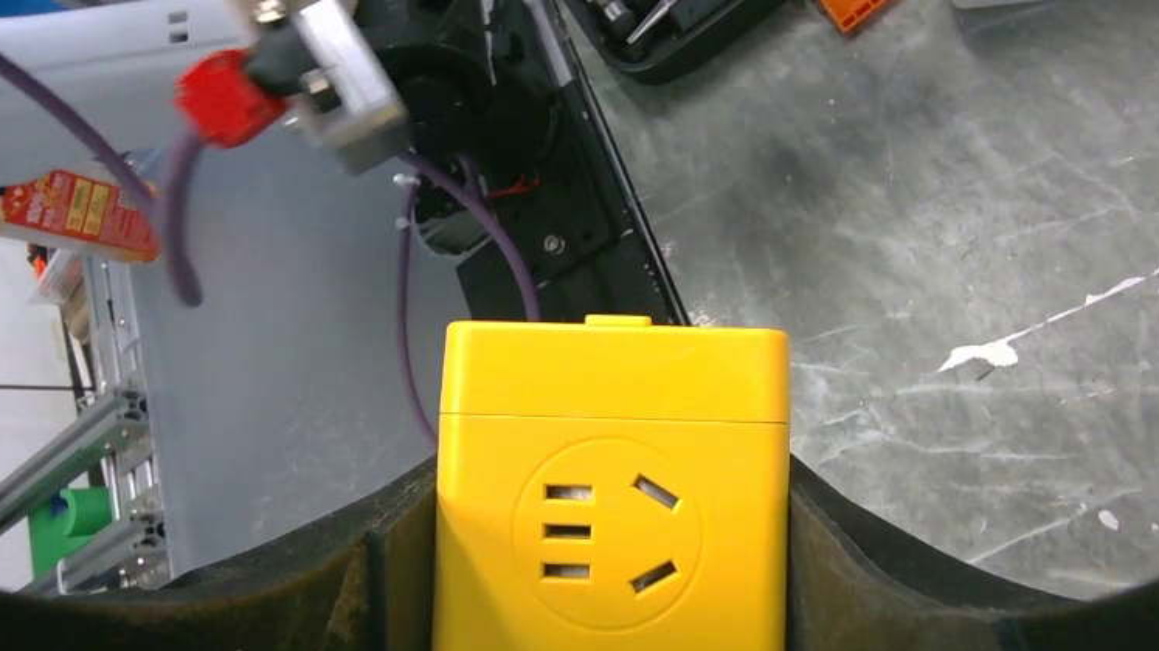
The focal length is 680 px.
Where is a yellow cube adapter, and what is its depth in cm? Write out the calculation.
Location: (612, 471)
Opposite edges: (437, 493), (785, 505)
Span in the image = sqrt((785 - 437)**2 + (505 - 493)**2) = 348 px
Real span ~ 5.6 cm
Depth = focal length * real span / span in the image = 680 * 5.6 / 348 = 10.9 cm
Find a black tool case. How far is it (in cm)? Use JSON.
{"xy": [680, 39], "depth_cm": 36.2}
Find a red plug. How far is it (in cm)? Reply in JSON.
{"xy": [228, 109], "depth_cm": 17.6}
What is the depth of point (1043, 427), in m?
0.289
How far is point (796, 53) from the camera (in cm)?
36.1
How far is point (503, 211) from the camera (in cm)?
43.0
